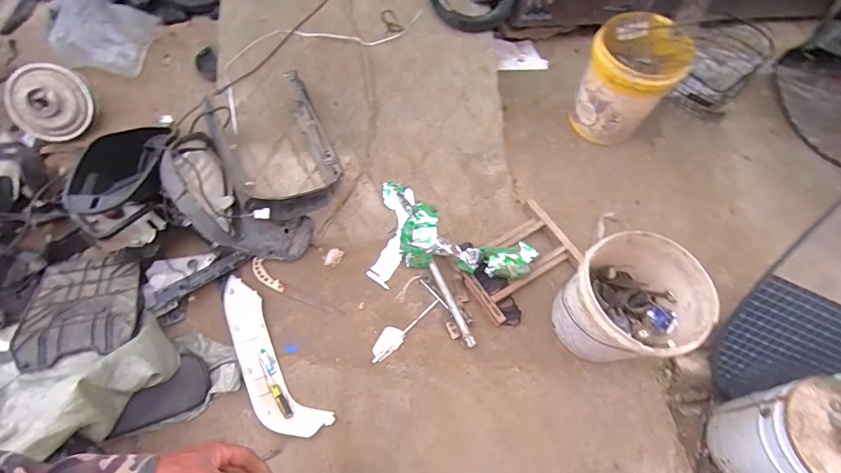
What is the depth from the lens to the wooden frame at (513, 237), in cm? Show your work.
Edges: (473, 298), (560, 227)
True size across the line of sight: about 37.1 cm
Size in the image = sqrt((560 - 473)^2 + (298 - 227)^2) = 112 px
Focal length: about 400 px
Depth = focal length * true size / size in the image = 400 * 37.1 / 112 = 132.5 cm
